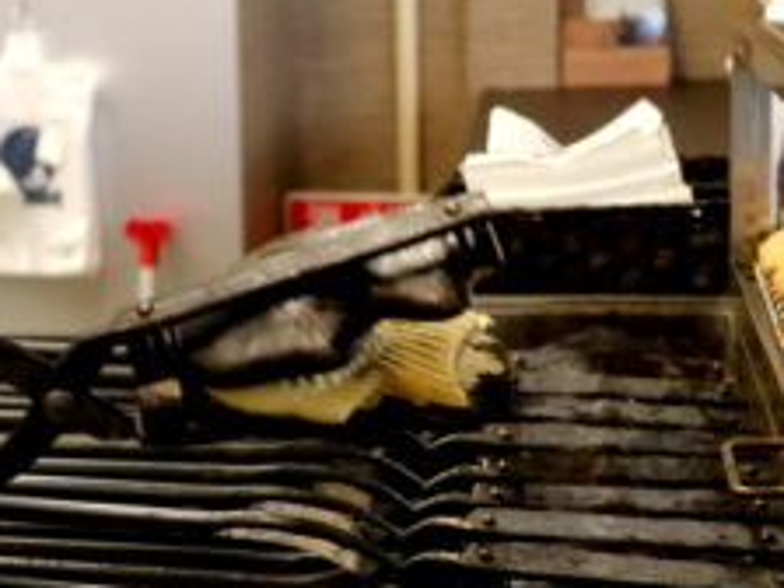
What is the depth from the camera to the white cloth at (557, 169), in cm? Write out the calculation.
Edge pixels: (460, 166), (679, 156)
True size across the view ~ 15.3 cm
Size in pixels = sqrt((679 - 460)**2 + (166 - 156)**2) = 219 px
Focal length ~ 2070 px
Distance from the camera = focal length * true size / size in pixels = 2070 * 15.3 / 219 = 144.6 cm
